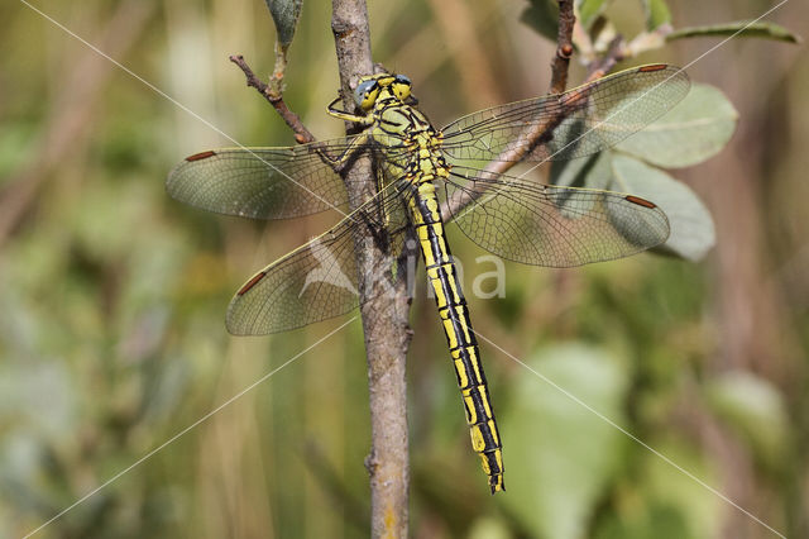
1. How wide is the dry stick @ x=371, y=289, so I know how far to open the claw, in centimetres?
0.5 cm
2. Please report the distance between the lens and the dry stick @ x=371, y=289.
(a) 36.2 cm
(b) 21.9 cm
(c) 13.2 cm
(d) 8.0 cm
(c) 13.2 cm
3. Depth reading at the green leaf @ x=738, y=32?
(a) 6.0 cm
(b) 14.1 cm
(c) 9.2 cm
(b) 14.1 cm
